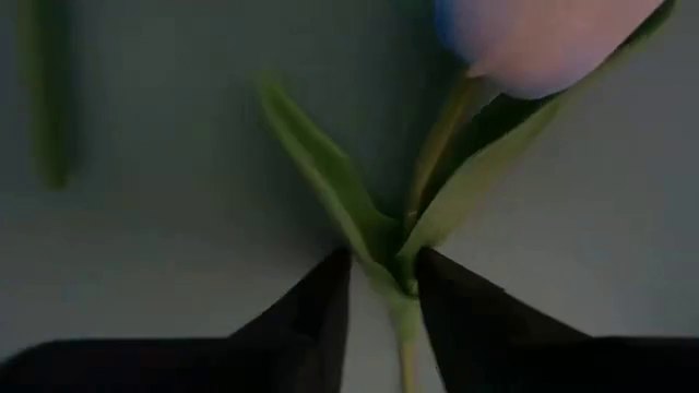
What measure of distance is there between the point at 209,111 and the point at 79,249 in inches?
2.24

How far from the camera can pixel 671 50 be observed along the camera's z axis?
0.10 metres

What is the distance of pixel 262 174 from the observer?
9.8 cm

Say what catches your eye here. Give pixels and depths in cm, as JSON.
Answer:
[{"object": "leaves", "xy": [327, 174], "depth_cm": 9.4}, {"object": "pale-headed flower", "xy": [524, 44], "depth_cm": 6.7}]

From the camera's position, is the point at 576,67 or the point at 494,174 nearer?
the point at 576,67

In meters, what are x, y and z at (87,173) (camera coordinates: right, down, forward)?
(-0.066, -0.007, 0.087)

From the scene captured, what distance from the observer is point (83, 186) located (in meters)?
0.09

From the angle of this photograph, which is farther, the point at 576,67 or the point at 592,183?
the point at 592,183

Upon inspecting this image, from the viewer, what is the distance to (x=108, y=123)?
3.22 inches

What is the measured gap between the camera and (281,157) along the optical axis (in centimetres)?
9.6

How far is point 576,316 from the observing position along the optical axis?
0.599 ft

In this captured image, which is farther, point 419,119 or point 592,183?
point 592,183

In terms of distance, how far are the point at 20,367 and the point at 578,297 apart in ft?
0.66

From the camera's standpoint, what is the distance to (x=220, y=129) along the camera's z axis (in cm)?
8.8

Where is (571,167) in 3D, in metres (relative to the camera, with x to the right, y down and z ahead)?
(0.076, -0.011, 0.121)

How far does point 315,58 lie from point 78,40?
4.9 centimetres

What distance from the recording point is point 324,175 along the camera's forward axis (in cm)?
9.4

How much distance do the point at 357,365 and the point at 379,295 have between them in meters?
0.05
